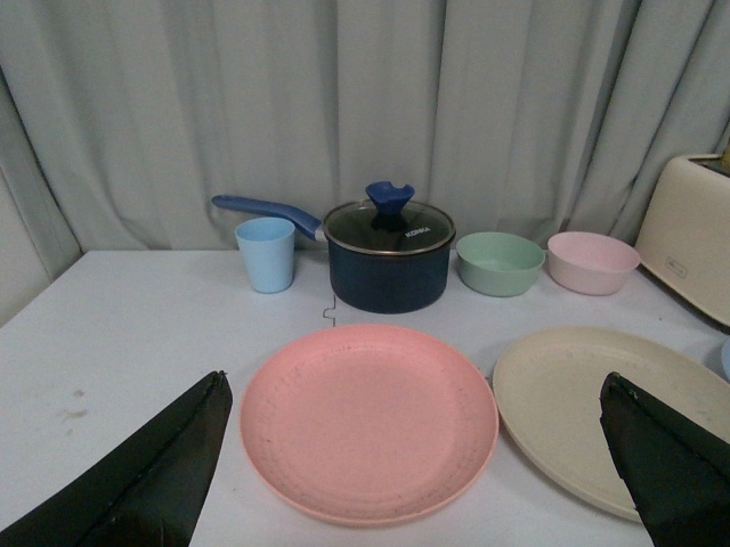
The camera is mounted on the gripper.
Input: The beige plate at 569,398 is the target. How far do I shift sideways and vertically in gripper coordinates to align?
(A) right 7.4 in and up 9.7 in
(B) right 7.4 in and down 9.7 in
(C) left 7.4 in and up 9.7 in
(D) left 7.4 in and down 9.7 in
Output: B
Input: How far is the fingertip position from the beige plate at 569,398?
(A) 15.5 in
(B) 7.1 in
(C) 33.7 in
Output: A
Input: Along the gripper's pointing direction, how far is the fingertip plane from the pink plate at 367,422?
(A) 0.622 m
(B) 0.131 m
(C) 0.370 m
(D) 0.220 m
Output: D
